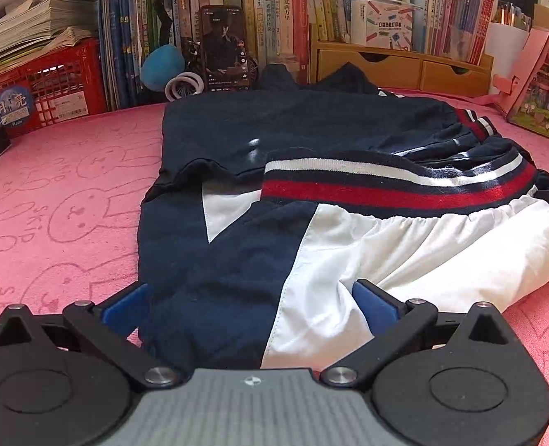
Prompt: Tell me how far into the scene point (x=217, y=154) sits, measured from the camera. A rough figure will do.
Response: 25 cm.

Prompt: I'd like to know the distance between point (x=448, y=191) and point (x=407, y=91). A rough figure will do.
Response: 44 cm.

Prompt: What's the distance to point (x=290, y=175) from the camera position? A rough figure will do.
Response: 21 cm.

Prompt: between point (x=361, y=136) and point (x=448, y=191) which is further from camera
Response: Point (x=361, y=136).

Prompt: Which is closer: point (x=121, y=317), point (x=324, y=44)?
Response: Point (x=121, y=317).

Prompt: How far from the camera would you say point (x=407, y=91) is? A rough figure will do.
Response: 55 cm.

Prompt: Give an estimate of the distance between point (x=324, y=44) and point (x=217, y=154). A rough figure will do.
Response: 38 cm.

